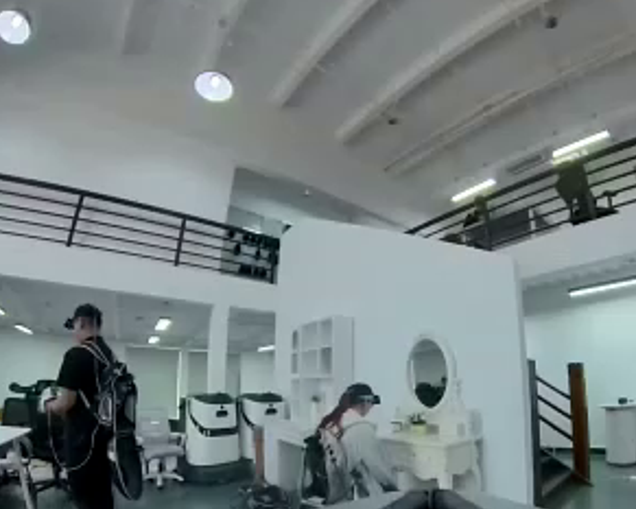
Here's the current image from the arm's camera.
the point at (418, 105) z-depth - 6129 mm
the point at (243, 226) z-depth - 7076 mm
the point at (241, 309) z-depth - 5144 mm
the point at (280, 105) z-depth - 6514 mm
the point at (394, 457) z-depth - 2045 mm
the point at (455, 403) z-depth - 2128 mm
